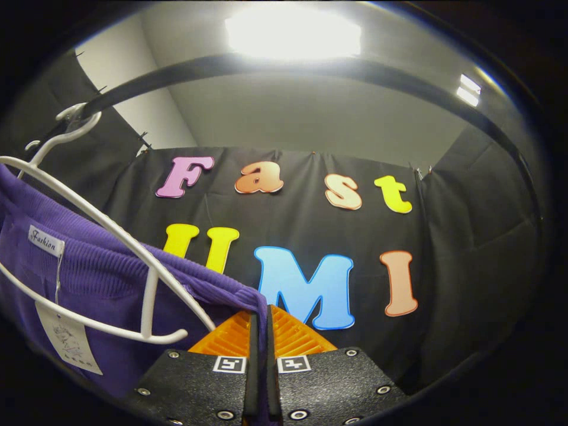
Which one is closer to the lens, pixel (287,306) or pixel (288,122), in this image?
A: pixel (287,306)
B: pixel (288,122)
A: pixel (287,306)
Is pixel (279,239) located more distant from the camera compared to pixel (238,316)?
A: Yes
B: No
A: Yes
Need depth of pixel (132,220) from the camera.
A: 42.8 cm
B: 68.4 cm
B: 68.4 cm
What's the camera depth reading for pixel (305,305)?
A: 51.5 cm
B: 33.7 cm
A: 51.5 cm
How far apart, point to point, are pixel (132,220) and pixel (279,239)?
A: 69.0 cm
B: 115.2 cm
A: 69.0 cm
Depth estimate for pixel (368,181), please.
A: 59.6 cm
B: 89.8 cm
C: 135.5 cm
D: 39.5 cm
B: 89.8 cm
